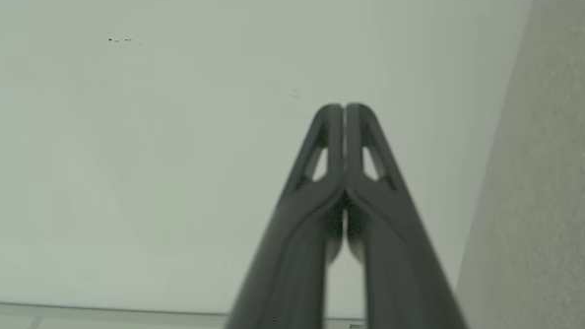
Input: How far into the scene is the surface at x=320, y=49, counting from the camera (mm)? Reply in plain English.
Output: The distance from the camera to the surface at x=320, y=49 is 656 mm.
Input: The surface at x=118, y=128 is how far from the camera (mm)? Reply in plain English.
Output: The image puts the surface at x=118, y=128 at a depth of 726 mm.
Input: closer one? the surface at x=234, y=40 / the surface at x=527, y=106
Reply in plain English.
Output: Of the surface at x=234, y=40 and the surface at x=527, y=106, nearest the camera position is the surface at x=527, y=106.
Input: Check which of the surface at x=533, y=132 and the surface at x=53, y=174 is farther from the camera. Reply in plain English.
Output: Of the surface at x=533, y=132 and the surface at x=53, y=174, the one with the larger depth is the surface at x=53, y=174.
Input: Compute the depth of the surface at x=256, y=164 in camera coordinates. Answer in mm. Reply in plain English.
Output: In camera coordinates, the surface at x=256, y=164 has a depth of 747 mm.
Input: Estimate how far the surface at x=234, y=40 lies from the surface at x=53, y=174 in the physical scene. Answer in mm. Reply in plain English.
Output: A string stretched from the surface at x=53, y=174 to the surface at x=234, y=40 would measure 378 mm.
